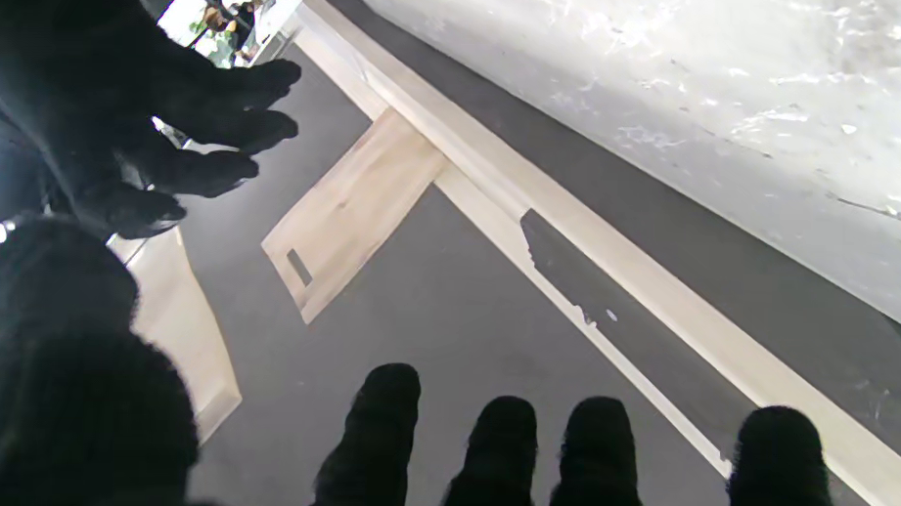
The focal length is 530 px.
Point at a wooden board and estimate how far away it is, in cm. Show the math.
Pixel: (341, 221)
Opposite edges: (284, 282), (423, 138)
Apparent size = √((423 - 284)² + (282 - 138)²) = 200 px
Real size ≈ 27.5 cm
Distance from the camera = focal length · real size / apparent size = 530 · 27.5 / 200 = 72.9 cm
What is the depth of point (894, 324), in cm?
38.2
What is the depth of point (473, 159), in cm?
65.1
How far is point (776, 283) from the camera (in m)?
0.436
